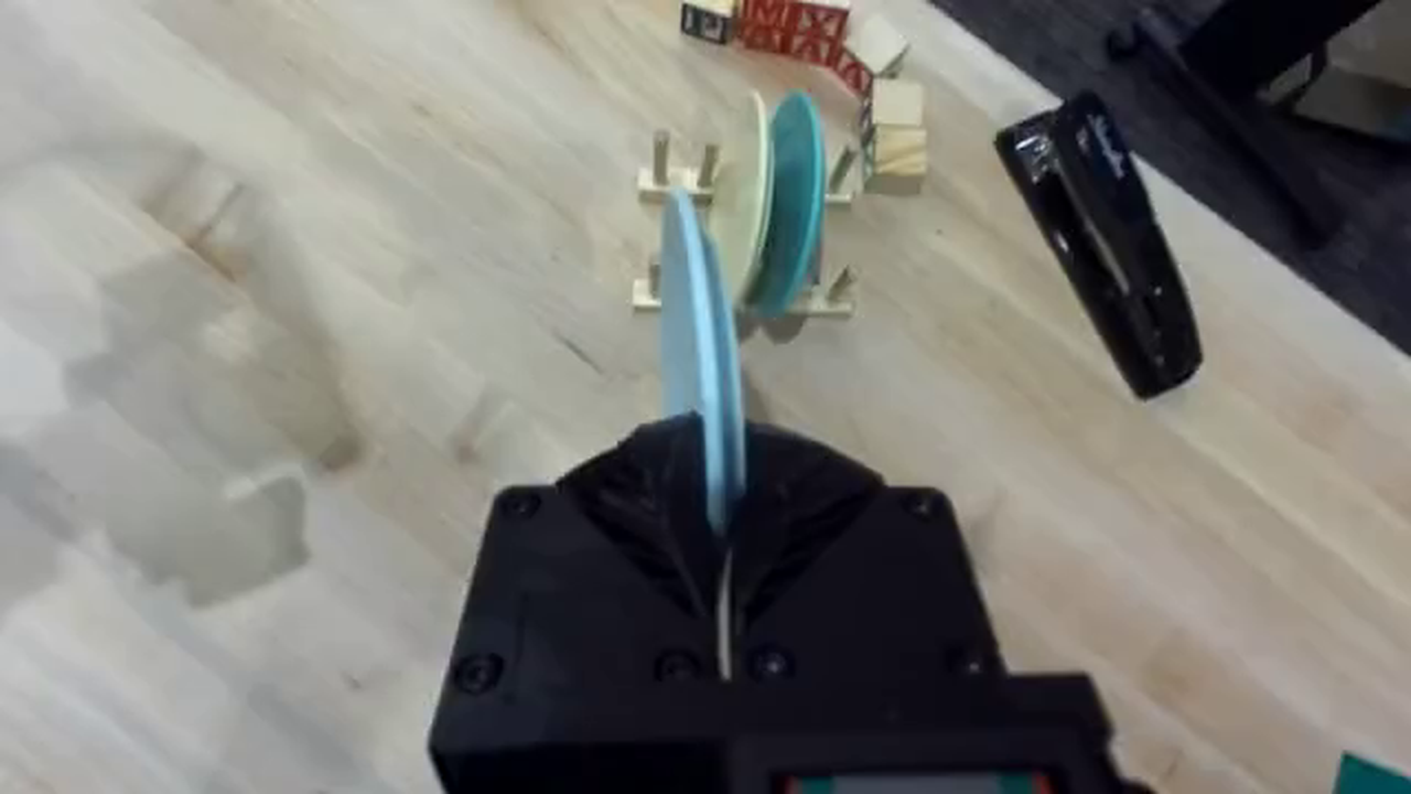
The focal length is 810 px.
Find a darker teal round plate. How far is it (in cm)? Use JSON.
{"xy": [803, 170], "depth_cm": 38.4}
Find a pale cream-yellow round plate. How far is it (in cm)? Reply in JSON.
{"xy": [761, 195], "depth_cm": 37.3}
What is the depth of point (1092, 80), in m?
1.49
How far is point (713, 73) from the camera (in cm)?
50.0
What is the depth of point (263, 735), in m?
0.42
